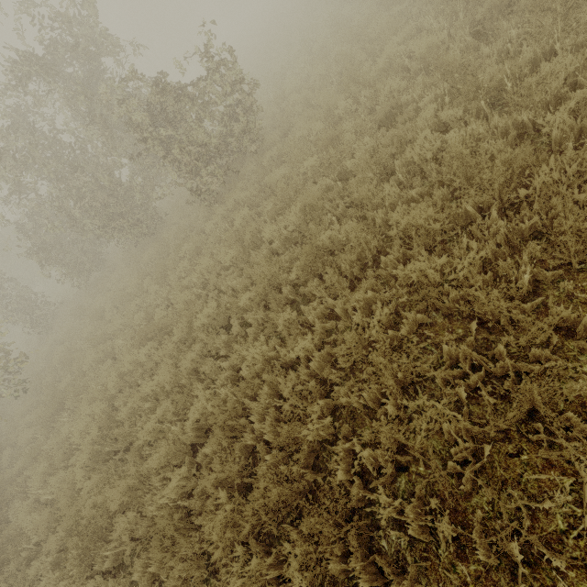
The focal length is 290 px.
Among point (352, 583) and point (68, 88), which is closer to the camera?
point (352, 583)

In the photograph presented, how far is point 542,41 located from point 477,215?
320cm

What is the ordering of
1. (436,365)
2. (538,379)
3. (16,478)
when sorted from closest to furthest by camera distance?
(538,379), (436,365), (16,478)

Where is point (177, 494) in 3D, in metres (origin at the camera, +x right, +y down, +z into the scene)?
(-1.79, 3.11, 4.53)

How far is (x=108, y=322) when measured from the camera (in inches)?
432

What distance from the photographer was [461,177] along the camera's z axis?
4.09 meters

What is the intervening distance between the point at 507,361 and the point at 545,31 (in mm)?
5334

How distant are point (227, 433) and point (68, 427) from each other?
21.7 ft

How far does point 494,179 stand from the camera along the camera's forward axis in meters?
3.63

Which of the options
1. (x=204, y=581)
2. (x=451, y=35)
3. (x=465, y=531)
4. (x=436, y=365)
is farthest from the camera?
(x=451, y=35)

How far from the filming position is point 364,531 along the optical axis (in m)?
2.81

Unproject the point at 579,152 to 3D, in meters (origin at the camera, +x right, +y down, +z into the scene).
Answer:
(3.19, -1.57, 3.28)

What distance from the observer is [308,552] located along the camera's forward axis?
2984 mm

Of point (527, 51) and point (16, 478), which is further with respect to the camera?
point (16, 478)

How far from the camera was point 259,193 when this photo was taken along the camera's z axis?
844 centimetres

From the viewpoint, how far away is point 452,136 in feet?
15.4

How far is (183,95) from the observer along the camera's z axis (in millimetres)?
8336

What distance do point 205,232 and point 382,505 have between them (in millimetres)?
8940

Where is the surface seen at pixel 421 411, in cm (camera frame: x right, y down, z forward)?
(129, 119, 296)

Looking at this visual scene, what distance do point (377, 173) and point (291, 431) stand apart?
15.5 ft

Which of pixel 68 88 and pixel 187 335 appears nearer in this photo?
pixel 187 335

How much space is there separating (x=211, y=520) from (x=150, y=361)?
420cm

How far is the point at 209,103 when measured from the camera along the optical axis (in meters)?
8.72
